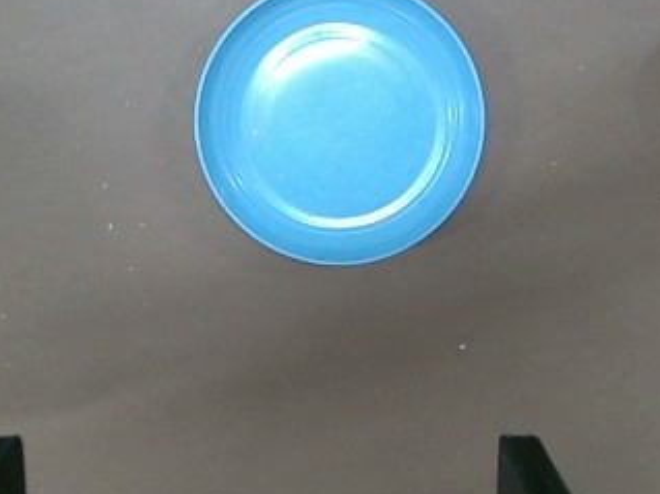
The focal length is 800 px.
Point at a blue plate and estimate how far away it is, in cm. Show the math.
Location: (338, 110)
Edges: (195, 119), (483, 119)
Span in pixels = 483 − 195 = 288 px
Real span ≈ 19.8 cm
Depth = focal length × real span ÷ span in pixels = 800 × 19.8 ÷ 288 = 55.0 cm
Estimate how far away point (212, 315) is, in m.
0.581
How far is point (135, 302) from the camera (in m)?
0.579
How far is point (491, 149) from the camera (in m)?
0.576
